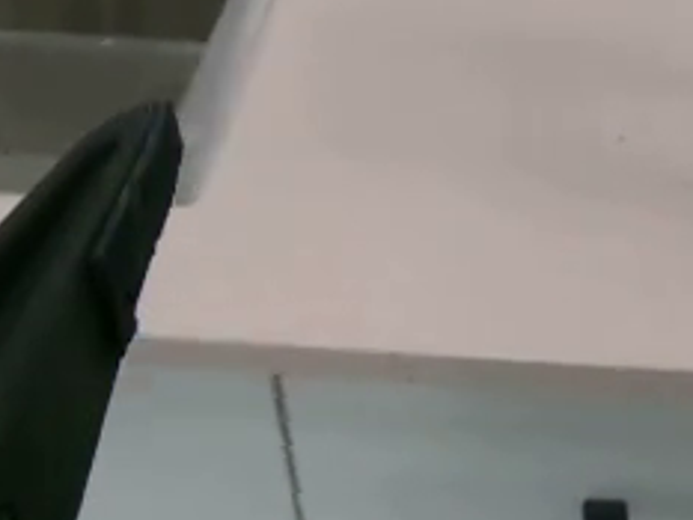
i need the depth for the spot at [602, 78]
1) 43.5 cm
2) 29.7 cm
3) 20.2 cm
1)
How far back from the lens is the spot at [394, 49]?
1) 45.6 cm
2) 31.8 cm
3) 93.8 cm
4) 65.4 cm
1)
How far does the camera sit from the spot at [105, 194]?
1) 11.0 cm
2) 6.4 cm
1)
